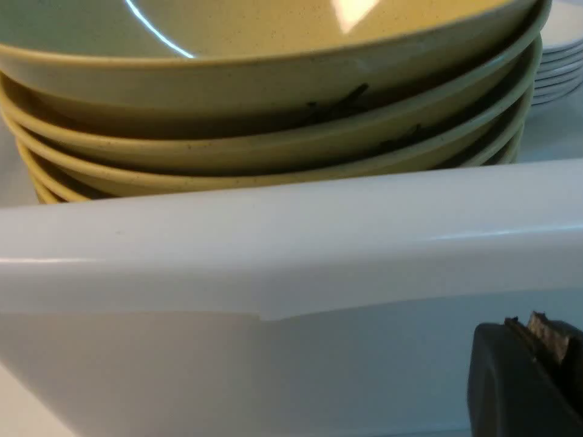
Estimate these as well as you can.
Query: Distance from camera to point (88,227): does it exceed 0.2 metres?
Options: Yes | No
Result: No
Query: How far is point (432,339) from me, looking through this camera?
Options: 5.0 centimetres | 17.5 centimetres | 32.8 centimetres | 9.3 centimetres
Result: 17.5 centimetres
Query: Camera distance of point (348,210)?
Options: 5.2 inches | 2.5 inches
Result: 5.2 inches
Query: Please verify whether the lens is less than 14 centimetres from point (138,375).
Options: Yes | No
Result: No
